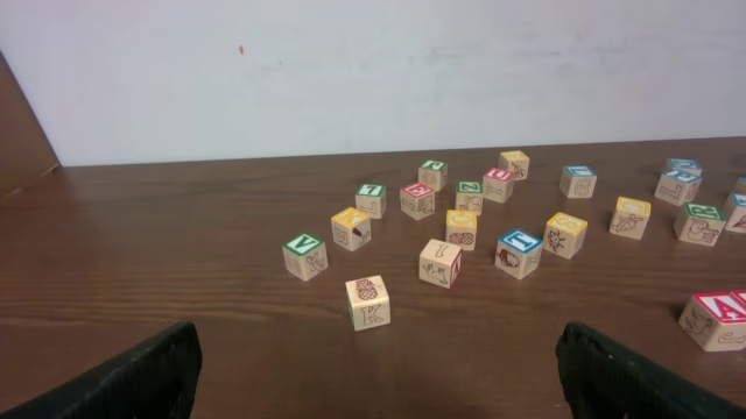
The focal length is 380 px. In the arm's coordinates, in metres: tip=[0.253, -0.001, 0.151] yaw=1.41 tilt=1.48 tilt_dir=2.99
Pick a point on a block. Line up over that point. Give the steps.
Block: at (712, 319)
Going straight down, the gripper lands: below the picture
Gap right in the picture ≈ 0.234 m
Gap up in the picture ≈ 0.124 m
Picture right, in the arm's axes = (cos(yaw), sin(yaw)) = (cos(1.41), sin(1.41)) = (0.160, 0.987)
Picture up, in the arm's axes = (-sin(yaw), cos(yaw)) = (-0.987, 0.160)
Move = gap right · picture right + gap up · picture up = 0.234 · (0.160, 0.987) + 0.124 · (-0.987, 0.160) = (-0.085, 0.251) m
Goal = tip + move = (0.253, -0.001) + (-0.085, 0.251) = (0.168, 0.250) m
Length of the move = √((-0.085)² + 0.251²) = 0.265 m
Lined up before moving (within 0.02 m)? 0.265 ≥ 0.02, so no
